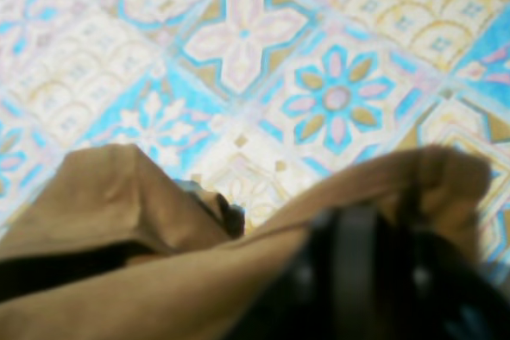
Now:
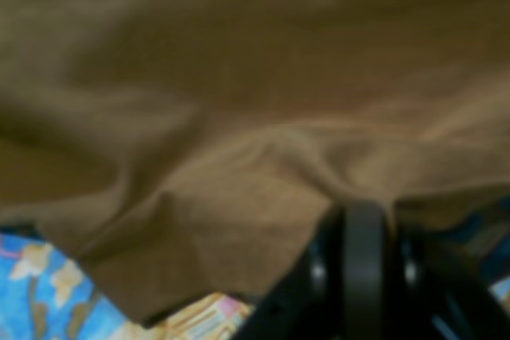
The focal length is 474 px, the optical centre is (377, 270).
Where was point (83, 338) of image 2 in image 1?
out of view
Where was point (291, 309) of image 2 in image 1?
on the gripper
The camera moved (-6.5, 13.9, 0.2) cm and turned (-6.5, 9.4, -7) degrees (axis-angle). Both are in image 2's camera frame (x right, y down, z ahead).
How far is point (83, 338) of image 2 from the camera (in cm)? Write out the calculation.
In image 1: out of view, so can't triangulate
Estimated depth ≈ 17.1 cm
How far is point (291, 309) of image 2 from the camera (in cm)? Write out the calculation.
In image 1: it moves with the camera, so can't triangulate
Estimated depth ≈ 8.3 cm
